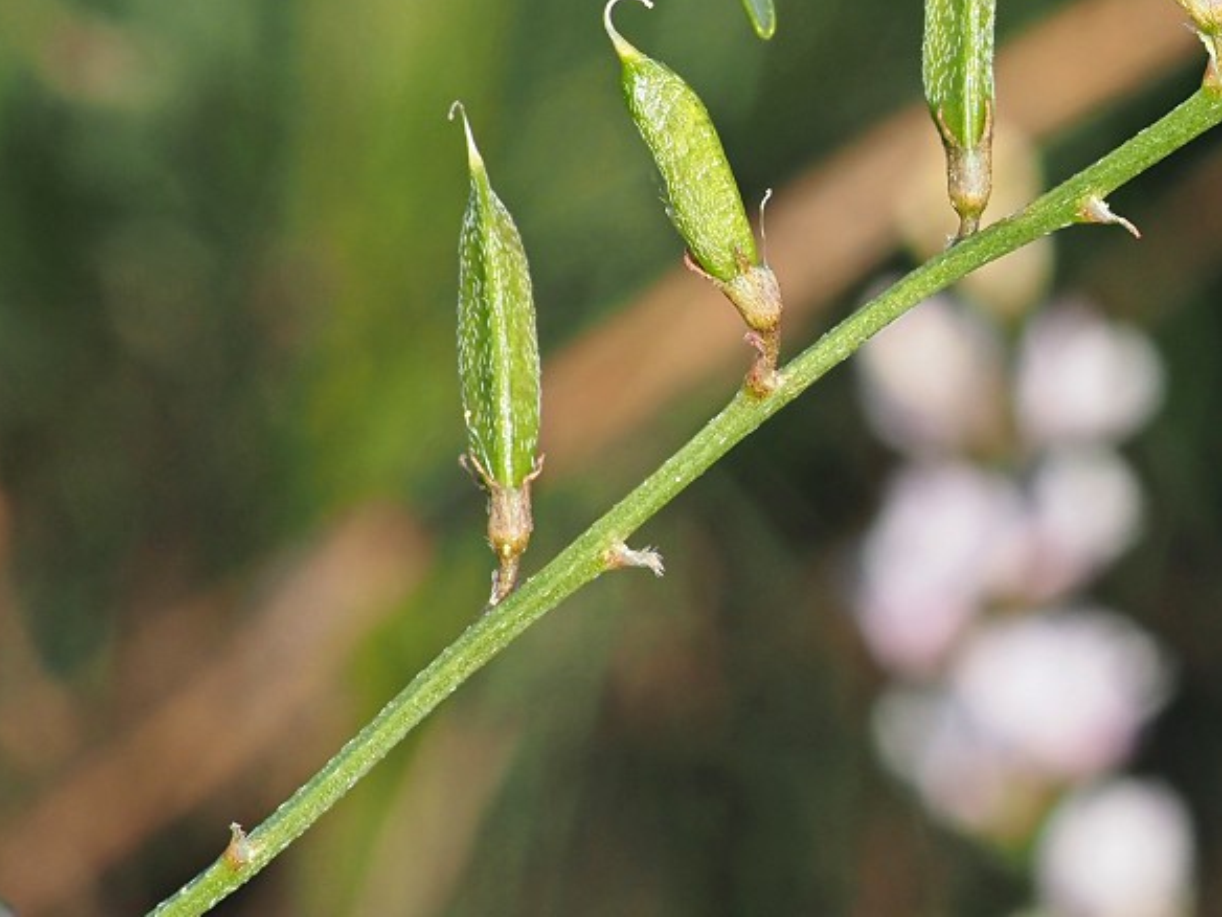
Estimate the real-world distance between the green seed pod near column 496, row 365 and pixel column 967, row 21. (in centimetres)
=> Close to 1.9 centimetres.
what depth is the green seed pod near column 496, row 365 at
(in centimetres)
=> I'd estimate 12.3 centimetres.
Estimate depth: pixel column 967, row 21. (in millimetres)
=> It's 125 millimetres away.
